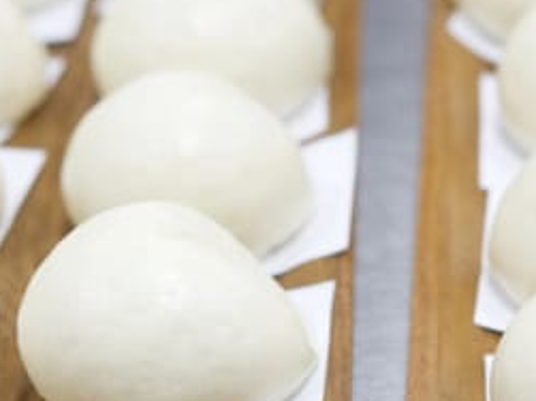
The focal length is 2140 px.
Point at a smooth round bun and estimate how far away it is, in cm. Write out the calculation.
Position in the image: (159, 329)
Endpoints: (22, 303), (314, 359)
Size in pixels = √((314 − 22)² + (359 − 303)²) = 297 px
Physical size ≈ 8.3 cm
Depth = focal length × physical size ÷ size in pixels = 2140 × 8.3 ÷ 297 = 59.8 cm
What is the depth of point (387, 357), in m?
0.677
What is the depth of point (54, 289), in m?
0.603
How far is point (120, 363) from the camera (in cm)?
58.9
